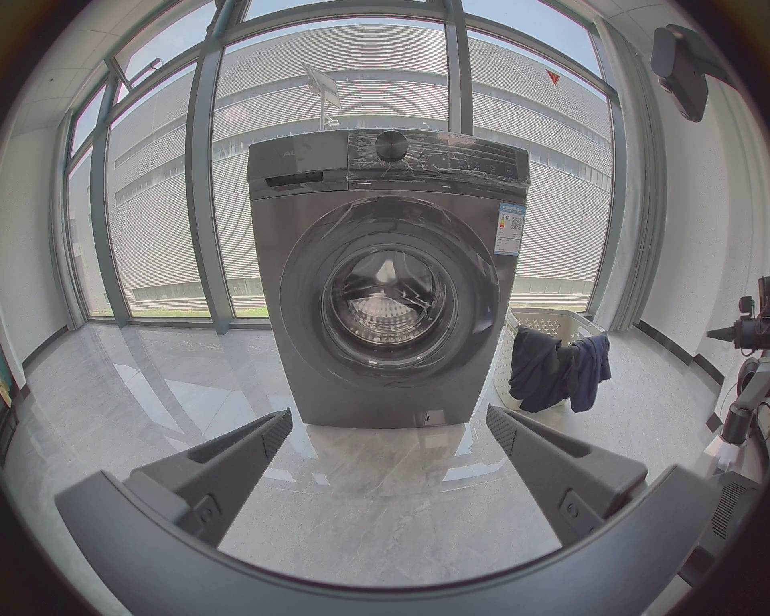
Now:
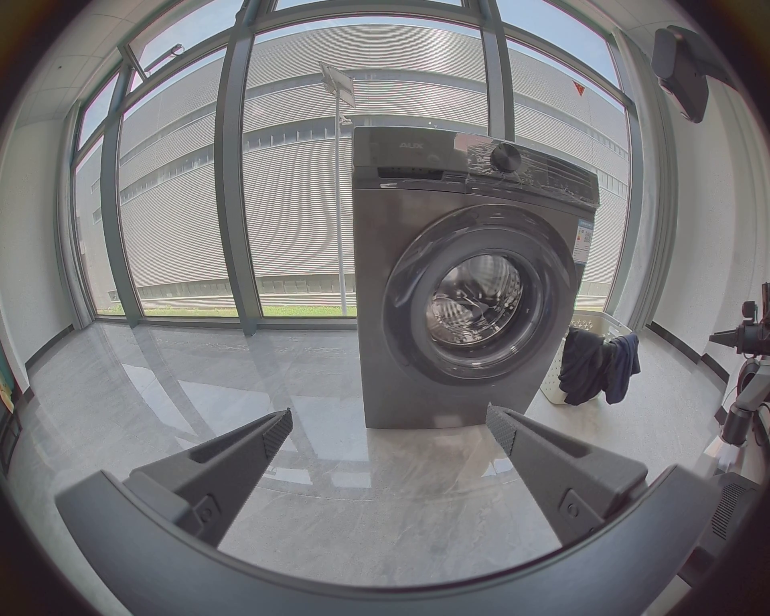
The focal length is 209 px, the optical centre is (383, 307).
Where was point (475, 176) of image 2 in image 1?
[356, 171]
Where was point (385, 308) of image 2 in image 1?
[282, 308]
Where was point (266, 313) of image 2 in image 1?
[239, 313]
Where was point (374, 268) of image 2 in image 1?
[275, 270]
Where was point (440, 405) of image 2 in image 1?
[367, 405]
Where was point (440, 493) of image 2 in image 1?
[362, 494]
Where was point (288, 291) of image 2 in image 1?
[257, 292]
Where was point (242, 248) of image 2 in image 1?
[213, 251]
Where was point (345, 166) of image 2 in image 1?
hidden
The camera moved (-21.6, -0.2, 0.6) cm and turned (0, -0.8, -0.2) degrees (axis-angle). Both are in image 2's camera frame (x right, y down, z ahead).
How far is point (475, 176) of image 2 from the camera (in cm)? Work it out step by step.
Same point in image 1: (356, 171)
Lens distortion: too large to triangulate
Depth ~ 33.3 cm
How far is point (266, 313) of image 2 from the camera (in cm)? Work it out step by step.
Same point in image 1: (239, 313)
Lens distortion: too large to triangulate
Depth ~ 134.2 cm
